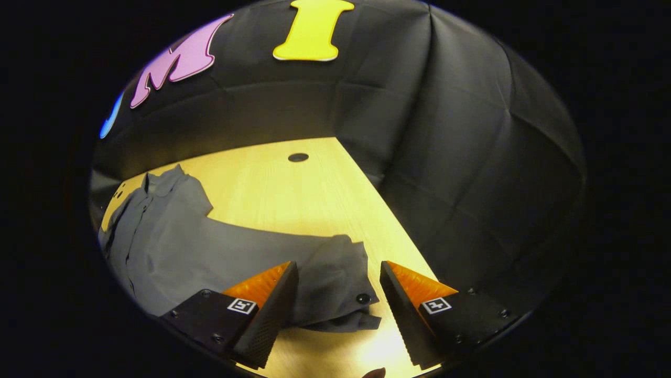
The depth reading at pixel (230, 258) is 17 centimetres.
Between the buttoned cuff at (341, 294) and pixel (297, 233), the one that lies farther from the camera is pixel (297, 233).
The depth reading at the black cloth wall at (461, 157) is 32 centimetres.
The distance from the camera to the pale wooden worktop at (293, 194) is 28 centimetres.
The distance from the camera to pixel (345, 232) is 23 centimetres.
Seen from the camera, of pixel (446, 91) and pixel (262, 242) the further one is pixel (446, 91).
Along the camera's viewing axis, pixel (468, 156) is 30 centimetres out.
